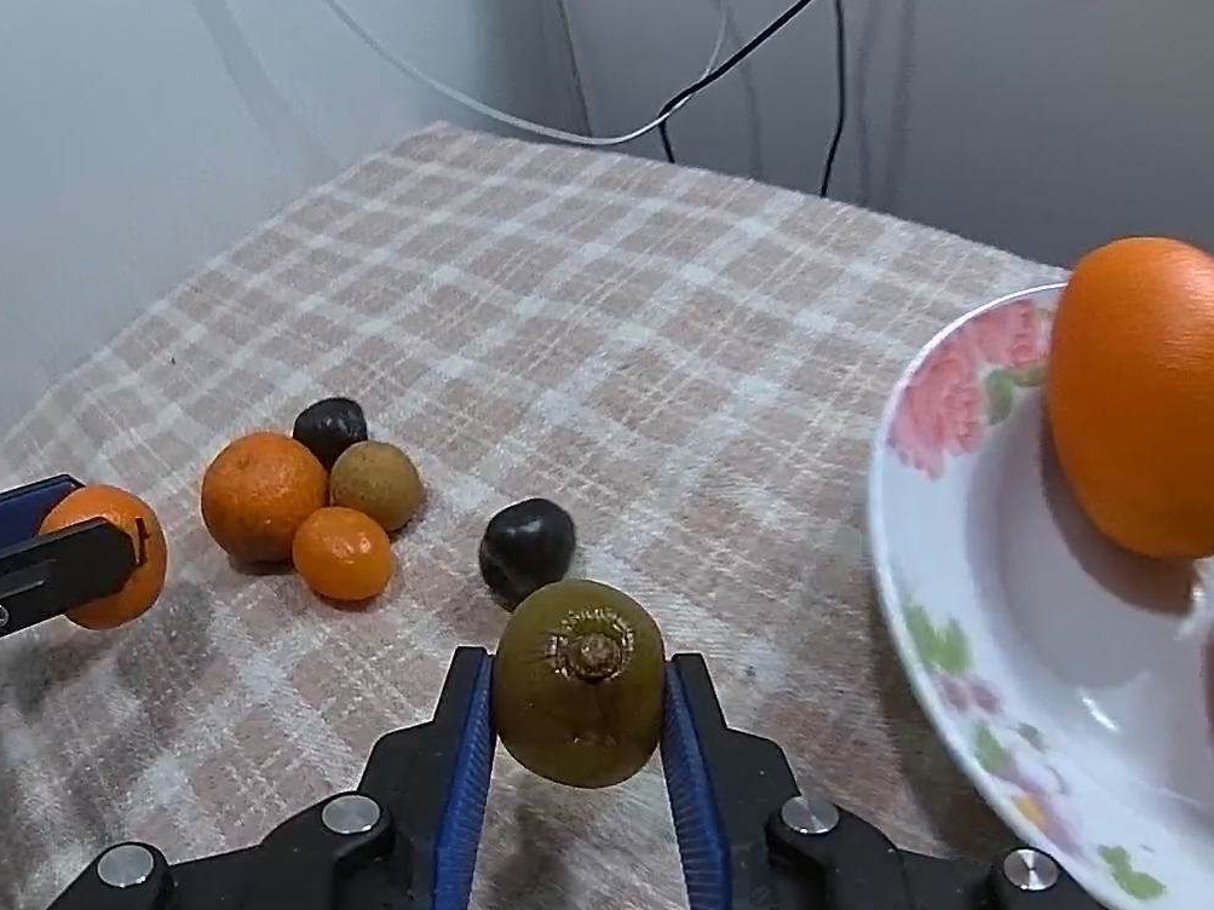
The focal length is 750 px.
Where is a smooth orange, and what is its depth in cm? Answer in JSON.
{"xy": [1166, 362], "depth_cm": 11.6}
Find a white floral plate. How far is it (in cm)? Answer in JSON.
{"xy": [1064, 662], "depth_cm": 13.6}
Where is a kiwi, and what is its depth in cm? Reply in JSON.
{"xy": [580, 657], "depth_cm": 10.8}
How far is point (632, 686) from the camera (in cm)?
10.9
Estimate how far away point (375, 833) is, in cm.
7.5
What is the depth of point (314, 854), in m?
0.07
